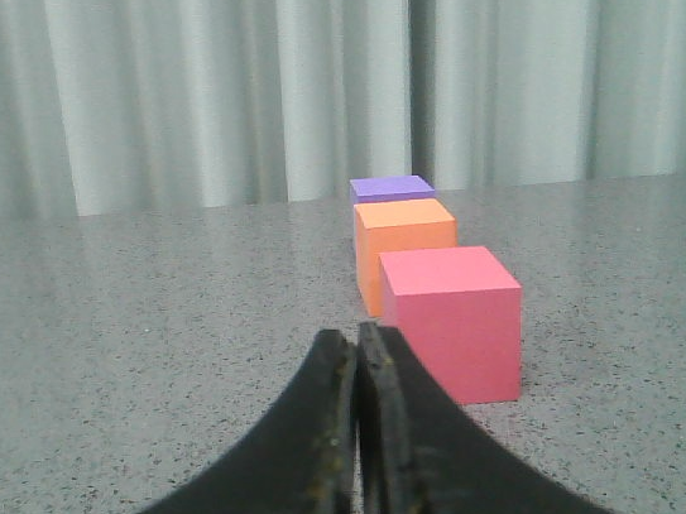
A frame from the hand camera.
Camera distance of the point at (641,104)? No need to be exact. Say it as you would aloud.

Seventy-four centimetres.

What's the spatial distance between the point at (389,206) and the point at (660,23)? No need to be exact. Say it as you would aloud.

Forty-nine centimetres.

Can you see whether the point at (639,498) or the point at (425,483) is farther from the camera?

The point at (639,498).

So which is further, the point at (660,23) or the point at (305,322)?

The point at (660,23).

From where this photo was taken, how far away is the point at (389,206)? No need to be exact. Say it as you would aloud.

Forty-three centimetres.

